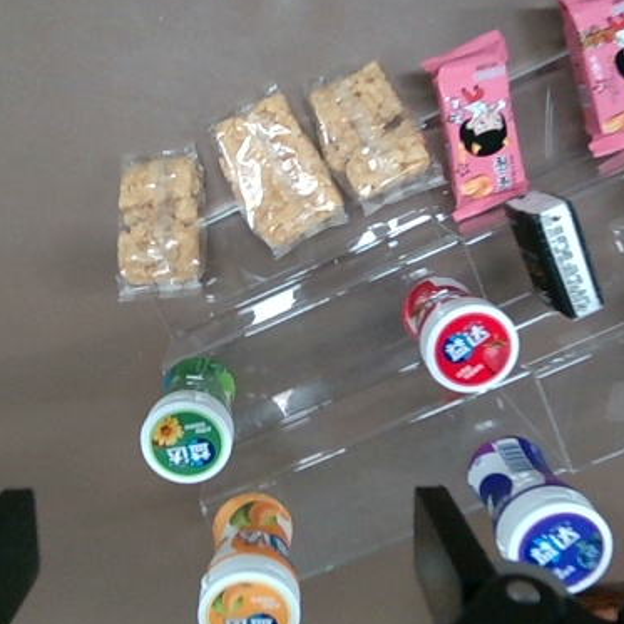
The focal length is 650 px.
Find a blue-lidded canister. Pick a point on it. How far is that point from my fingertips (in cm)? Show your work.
Where the fingertips would meet: pixel (231, 493), depth ≈ 15.5 cm
Blue-lidded canister: pixel (552, 527), depth ≈ 33.2 cm
Forward = object depth − fingertip depth = 33.2 − 15.5 = 17.7 cm
Right of the fingertips ≈ 15.5 cm
Down from the fingertips ≈ 7.9 cm
Total distance = √(forward² + right² + down²) = √(17.7² + 15.5² + 7.9²) = 24.8 cm
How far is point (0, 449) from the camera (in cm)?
57.6
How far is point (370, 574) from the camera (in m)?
0.596
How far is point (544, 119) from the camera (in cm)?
51.1
